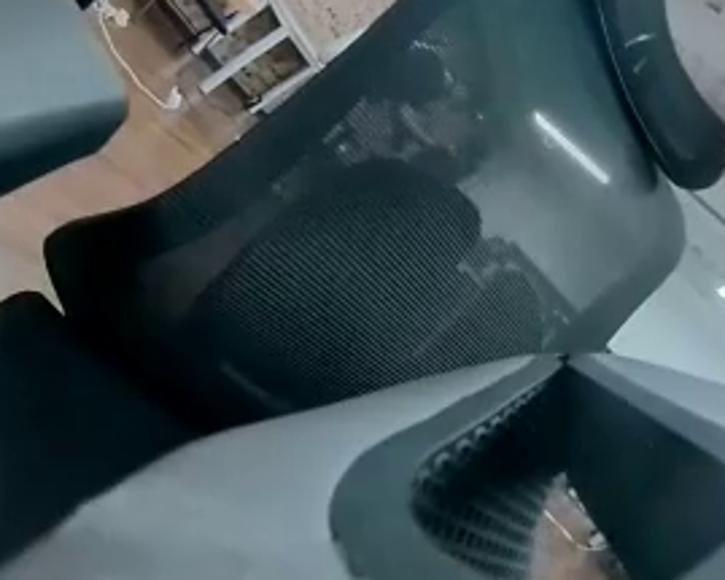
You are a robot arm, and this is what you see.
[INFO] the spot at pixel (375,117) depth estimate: 28.5 centimeters.
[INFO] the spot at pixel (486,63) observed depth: 29.4 centimeters.
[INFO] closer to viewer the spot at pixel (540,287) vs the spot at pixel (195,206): The spot at pixel (195,206).
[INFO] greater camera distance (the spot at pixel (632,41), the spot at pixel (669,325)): The spot at pixel (669,325).
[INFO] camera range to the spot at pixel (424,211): 32.3 centimeters.
